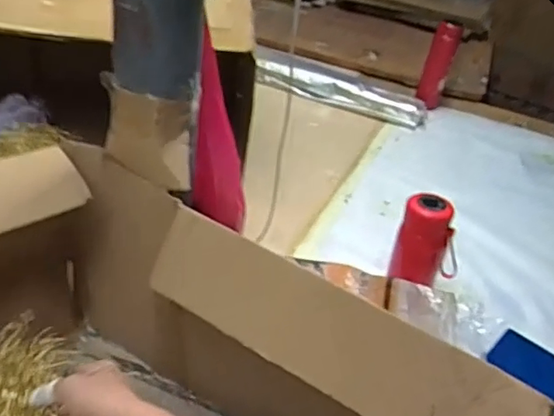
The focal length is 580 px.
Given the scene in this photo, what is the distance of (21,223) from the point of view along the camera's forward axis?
557mm

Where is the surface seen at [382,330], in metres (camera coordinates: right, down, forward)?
(0.089, 0.104, 0.491)

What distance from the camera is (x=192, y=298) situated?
56.8 cm

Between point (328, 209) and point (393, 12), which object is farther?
point (393, 12)

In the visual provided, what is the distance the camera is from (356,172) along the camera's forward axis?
1.248 metres

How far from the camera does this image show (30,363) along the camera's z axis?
1.912 feet

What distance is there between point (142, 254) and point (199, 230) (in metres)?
0.114

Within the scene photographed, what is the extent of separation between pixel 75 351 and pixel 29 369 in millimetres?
179

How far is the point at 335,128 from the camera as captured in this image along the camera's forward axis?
57.26 inches

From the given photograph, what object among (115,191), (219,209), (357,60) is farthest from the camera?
(357,60)

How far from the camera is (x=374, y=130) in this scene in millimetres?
1463

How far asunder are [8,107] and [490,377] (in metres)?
0.969

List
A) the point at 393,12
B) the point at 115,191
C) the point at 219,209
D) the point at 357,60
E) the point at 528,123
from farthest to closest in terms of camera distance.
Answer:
the point at 393,12
the point at 357,60
the point at 528,123
the point at 219,209
the point at 115,191

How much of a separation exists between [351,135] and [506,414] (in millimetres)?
1048

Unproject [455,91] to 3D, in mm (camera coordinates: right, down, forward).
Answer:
(590, -384, 1922)

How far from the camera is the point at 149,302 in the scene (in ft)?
2.260

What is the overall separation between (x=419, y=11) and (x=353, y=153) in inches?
38.59

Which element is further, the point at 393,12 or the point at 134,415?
the point at 393,12

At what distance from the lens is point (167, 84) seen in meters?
0.569

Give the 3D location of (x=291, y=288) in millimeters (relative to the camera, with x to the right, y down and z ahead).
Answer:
(13, 73, 525)

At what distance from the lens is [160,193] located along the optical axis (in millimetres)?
590

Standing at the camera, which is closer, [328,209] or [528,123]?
[328,209]

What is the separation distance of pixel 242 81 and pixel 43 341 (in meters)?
0.481
